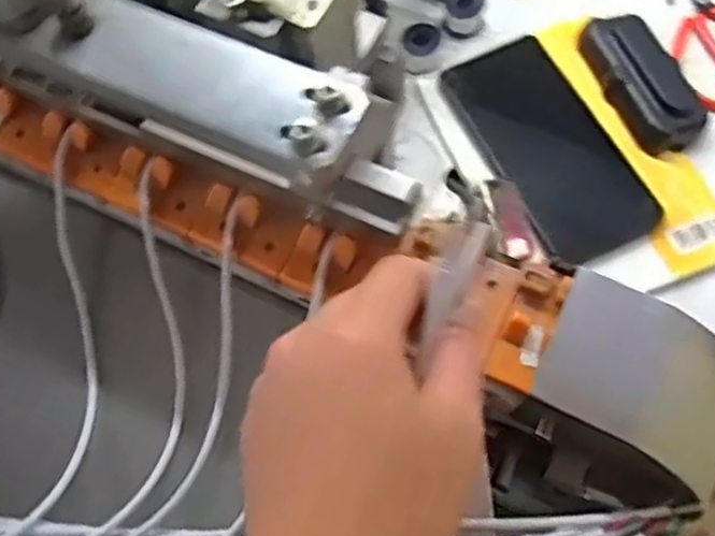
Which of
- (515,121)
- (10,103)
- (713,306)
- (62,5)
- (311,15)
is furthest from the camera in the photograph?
(515,121)

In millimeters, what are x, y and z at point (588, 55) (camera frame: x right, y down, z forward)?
(160, -148, 543)

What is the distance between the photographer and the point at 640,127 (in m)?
0.522

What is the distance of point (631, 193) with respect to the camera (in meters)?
0.512

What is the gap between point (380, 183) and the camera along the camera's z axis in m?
0.337

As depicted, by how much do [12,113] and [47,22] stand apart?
102 mm

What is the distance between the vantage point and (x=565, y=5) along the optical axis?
1.910ft

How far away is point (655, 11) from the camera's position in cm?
57.5

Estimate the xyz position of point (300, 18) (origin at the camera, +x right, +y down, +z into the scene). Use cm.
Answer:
(-2.6, -11.4, 35.2)

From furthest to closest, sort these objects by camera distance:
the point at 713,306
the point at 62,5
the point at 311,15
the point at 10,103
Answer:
1. the point at 713,306
2. the point at 10,103
3. the point at 311,15
4. the point at 62,5

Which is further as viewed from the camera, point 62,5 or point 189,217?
point 189,217

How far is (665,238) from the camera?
50.0 cm

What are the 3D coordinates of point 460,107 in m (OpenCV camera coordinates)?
(0.071, -0.111, 0.539)

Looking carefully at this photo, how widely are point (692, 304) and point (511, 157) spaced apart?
0.479 feet

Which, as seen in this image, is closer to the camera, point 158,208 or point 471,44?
point 158,208

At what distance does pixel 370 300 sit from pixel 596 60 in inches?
13.67

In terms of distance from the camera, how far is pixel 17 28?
1.066 ft

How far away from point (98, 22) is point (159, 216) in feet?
0.317

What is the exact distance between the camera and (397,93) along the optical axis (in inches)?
21.77

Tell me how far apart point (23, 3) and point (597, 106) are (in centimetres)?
38.4

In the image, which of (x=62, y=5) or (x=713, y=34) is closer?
(x=62, y=5)

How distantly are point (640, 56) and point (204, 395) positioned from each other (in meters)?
0.360

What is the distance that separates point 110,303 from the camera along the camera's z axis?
384mm
